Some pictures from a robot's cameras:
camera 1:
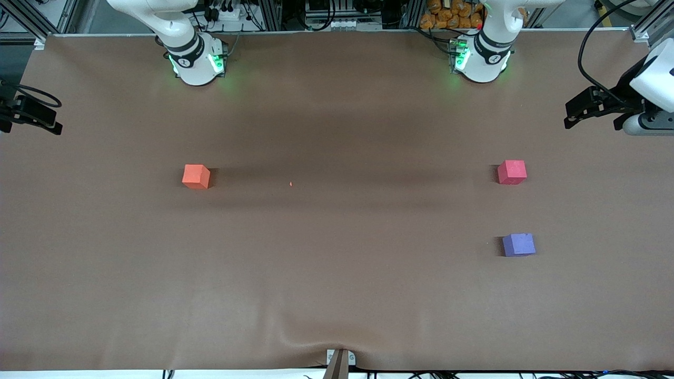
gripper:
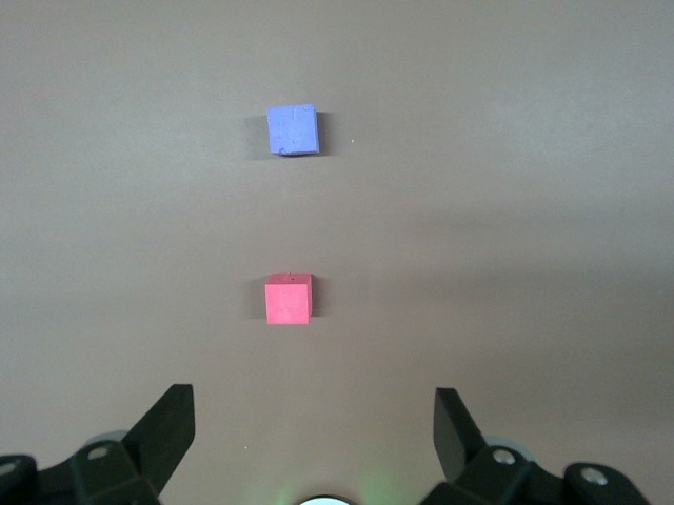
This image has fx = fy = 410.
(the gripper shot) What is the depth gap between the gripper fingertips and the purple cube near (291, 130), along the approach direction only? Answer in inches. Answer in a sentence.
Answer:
The approach-axis offset between the TCP and the purple cube near (291, 130) is 15.1 inches.
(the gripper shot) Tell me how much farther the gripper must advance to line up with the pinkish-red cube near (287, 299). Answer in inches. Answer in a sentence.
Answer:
The along-axis distance from the fingertips to the pinkish-red cube near (287, 299) works out to 16.1 inches.
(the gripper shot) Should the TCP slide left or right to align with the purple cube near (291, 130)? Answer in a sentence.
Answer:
To bring the tool in line with the purple cube near (291, 130), nudge it left.
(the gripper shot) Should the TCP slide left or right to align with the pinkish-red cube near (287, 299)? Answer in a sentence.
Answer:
The side of the gripper that the pinkish-red cube near (287, 299) is on is the left.
